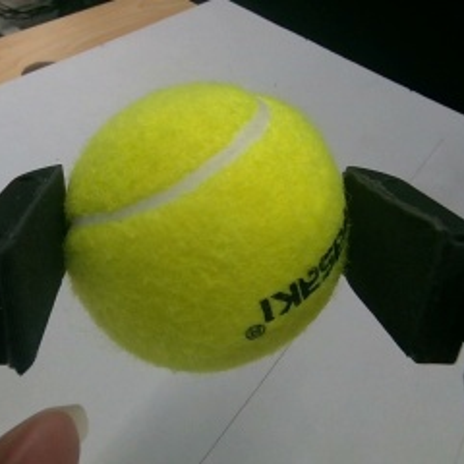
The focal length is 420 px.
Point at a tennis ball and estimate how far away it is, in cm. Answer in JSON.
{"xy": [205, 240], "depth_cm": 6.7}
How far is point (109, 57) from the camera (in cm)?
39.3
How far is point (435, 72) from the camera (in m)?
0.668
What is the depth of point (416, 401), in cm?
21.8
